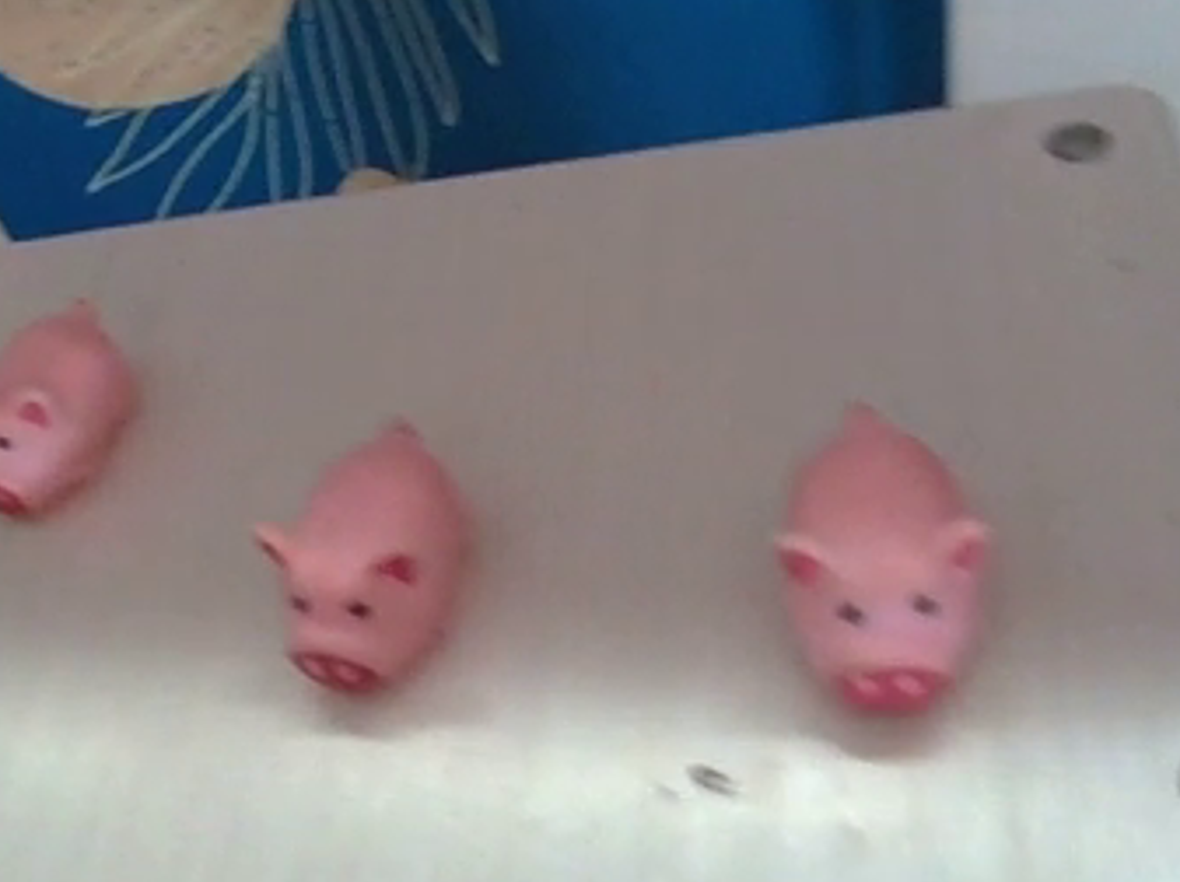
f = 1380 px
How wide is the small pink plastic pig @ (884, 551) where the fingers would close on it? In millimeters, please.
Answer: 37 mm
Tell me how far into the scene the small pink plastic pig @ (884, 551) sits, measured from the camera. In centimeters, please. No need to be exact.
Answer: 21 cm
